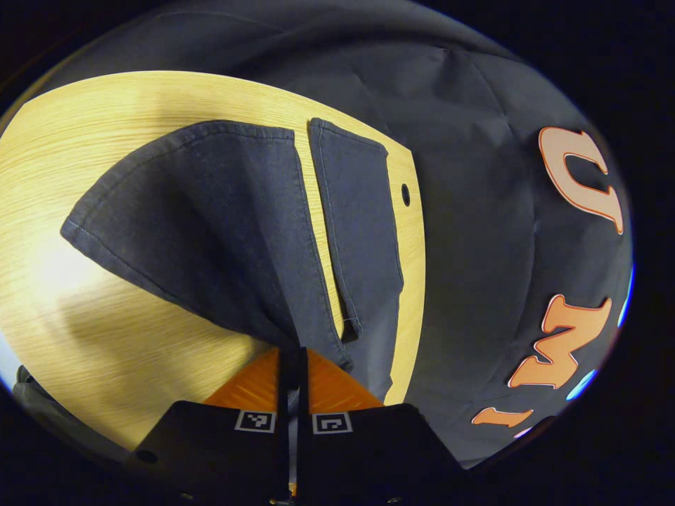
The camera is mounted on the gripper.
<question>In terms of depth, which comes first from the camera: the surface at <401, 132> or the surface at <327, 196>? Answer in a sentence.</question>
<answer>The surface at <327, 196> is in front.</answer>
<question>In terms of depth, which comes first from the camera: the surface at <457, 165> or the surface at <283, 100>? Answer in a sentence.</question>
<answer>The surface at <283, 100> is in front.</answer>
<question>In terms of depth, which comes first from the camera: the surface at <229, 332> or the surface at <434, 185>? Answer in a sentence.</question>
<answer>The surface at <229, 332> is in front.</answer>
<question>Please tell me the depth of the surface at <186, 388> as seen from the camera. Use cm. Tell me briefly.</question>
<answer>11.6 cm, roughly.</answer>
